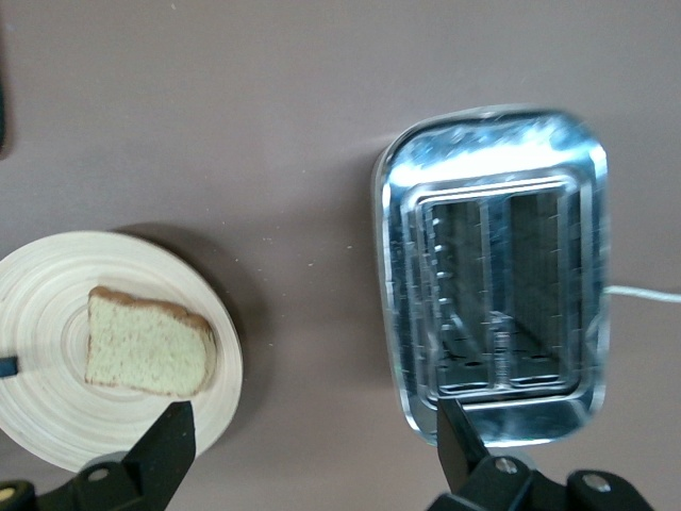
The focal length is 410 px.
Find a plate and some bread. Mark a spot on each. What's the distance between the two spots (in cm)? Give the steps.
Plate: at (69, 421), depth ≈ 49.6 cm
Bread: at (152, 346), depth ≈ 46.3 cm
Offset across the image ≈ 15.3 cm
Depth offset = 49.6 − 46.3 = 3.3 cm
Total distance = √(offset across the image² + depth offset²) = √(15.3² + 3.3²) = 15.7 cm
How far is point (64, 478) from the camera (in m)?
0.55
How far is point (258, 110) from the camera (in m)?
0.44
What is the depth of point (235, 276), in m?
0.48
